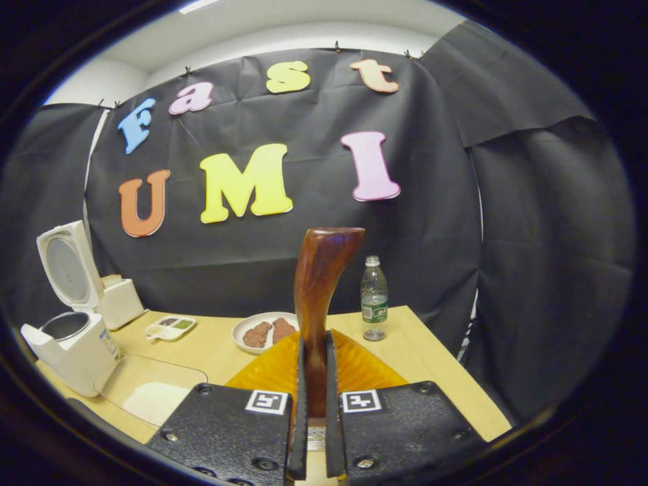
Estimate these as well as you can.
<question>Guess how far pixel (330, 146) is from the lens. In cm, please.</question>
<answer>71.6 cm</answer>
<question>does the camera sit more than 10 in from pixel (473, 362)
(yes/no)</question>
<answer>Yes</answer>
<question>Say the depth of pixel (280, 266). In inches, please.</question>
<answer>28.9 in</answer>
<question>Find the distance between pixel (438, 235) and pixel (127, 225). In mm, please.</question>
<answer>1291 mm</answer>
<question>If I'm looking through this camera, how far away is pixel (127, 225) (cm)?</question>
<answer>65.3 cm</answer>
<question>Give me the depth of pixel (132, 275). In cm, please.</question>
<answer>66.8 cm</answer>
